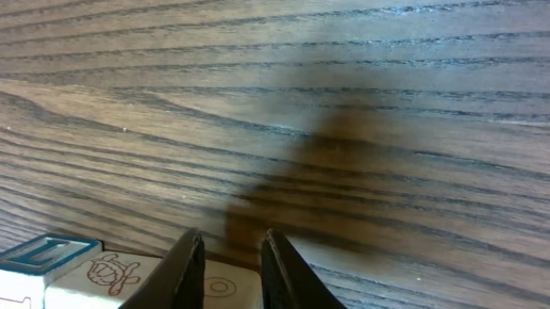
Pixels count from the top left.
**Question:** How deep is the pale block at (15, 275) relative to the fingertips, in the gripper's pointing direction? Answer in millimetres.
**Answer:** 7 mm.

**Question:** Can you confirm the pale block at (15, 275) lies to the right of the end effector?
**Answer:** No.

